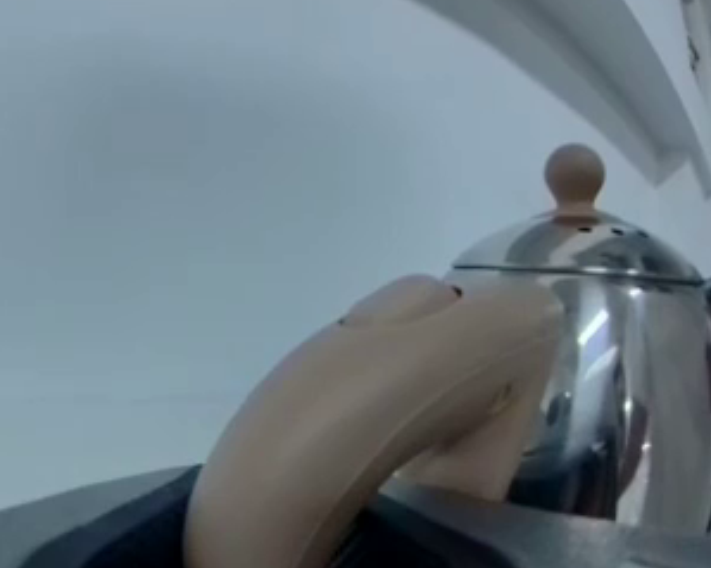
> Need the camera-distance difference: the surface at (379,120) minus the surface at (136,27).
about 0.164 metres
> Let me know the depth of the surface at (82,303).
about 0.268 metres
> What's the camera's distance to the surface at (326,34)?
about 0.358 metres
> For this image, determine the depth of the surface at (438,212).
about 0.491 metres
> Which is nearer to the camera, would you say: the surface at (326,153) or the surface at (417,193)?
the surface at (326,153)
